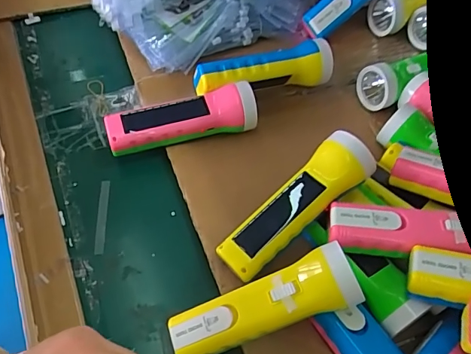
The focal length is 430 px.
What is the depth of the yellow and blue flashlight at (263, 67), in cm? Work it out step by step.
Edges: (194, 72), (333, 61)
True size ≈ 16.3 cm
Apparent size = √((333 - 194)² + (72 - 61)²) = 139 px
Depth = focal length · true size / apparent size = 430 · 16.3 / 139 = 50.4 cm
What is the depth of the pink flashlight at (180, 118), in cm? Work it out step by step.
Edges: (106, 137), (256, 103)
True size ≈ 17.0 cm
Apparent size = √((256 - 106)² + (137 - 103)²) = 154 px
Depth = focal length · true size / apparent size = 430 · 17.0 / 154 = 47.5 cm
